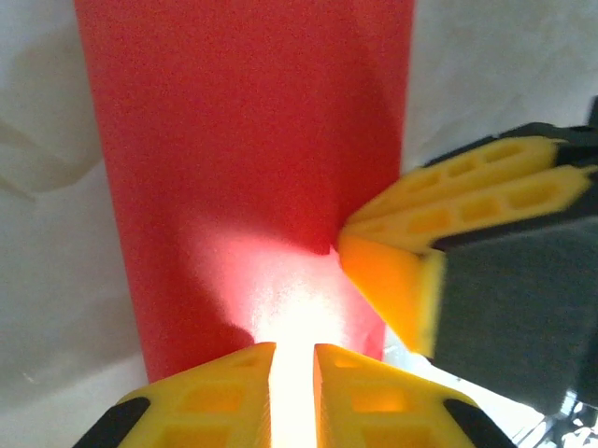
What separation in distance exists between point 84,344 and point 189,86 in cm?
6.7

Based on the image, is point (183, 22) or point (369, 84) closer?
point (183, 22)

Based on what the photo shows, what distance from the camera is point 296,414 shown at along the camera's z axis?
138 mm

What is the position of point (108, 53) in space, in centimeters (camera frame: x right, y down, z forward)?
(-3.7, -3.5, 7.4)

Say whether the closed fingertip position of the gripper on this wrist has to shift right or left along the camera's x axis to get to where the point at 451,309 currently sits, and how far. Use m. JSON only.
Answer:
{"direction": "right", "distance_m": 0.036}

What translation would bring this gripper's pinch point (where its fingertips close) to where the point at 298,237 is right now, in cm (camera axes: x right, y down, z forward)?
(0.1, -3.1, 1.9)

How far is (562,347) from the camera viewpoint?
8.1cm

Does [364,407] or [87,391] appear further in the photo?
[87,391]

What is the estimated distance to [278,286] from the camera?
0.114 m

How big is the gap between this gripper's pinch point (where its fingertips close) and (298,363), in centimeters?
3.9

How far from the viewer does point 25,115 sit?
70mm

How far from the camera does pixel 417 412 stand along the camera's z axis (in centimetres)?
6.1

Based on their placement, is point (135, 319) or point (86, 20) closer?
point (86, 20)

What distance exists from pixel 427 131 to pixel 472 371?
7.7 centimetres

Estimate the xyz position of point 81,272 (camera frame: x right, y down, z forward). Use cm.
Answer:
(-4.9, 1.0, 8.4)

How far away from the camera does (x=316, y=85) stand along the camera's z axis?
0.099m

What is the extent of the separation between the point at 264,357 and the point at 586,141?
0.328ft

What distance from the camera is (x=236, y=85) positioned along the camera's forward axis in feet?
0.291

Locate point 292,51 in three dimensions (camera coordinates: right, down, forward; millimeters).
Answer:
(0, -45, 93)

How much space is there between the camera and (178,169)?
88mm

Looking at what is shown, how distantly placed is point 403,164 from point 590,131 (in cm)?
5.6

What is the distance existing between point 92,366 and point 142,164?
5.3cm

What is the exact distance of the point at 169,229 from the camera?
9.1cm

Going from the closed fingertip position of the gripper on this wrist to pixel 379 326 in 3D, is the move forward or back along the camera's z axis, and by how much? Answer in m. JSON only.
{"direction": "forward", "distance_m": 0.053}

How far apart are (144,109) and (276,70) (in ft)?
0.111
